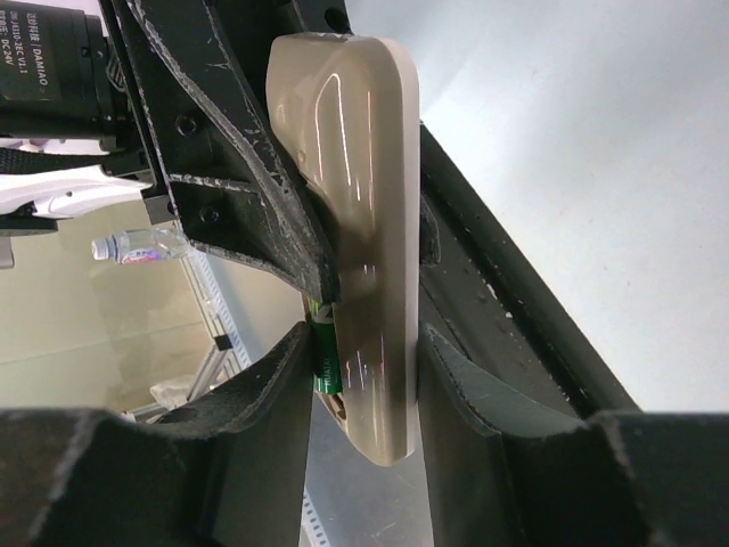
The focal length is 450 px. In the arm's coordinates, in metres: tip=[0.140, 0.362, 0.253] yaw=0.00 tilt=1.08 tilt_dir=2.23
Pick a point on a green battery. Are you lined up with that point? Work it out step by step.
Green battery: at (327, 376)
Spot straight below the gripper: (627, 272)
Error right in the image ≈ 0.003 m
Error up in the image ≈ -0.013 m
Image right, in the arm's axes = (cos(yaw), sin(yaw)) = (cos(0.00), sin(0.00)) = (1.000, 0.000)
Image up, in the arm's axes = (-sin(yaw), cos(yaw)) = (0.000, 1.000)
Move = error right × image right + error up × image up = 0.003 × (1.000, 0.000) + (-0.013) × (0.000, 1.000) = (0.003, -0.013) m
New position = tip + move = (0.140, 0.362) + (0.003, -0.013) = (0.143, 0.349) m
Distance to move = √(0.003² + (-0.013)²) = 0.013 m
Lined up (within 0.02 m)? 0.013 < 0.02, so yes
